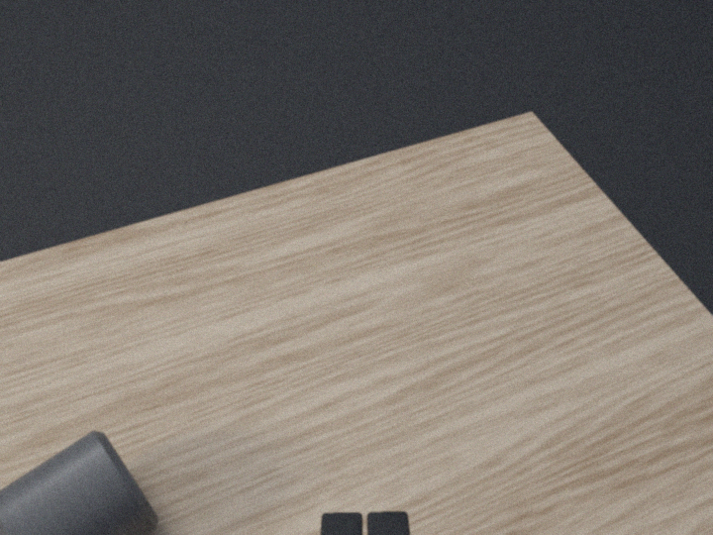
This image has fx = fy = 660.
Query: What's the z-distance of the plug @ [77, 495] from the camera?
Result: 22.7 centimetres
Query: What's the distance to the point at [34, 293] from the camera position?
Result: 32.0 centimetres
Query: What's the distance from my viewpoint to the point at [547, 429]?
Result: 28.7 centimetres
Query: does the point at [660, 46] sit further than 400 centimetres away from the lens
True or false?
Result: False
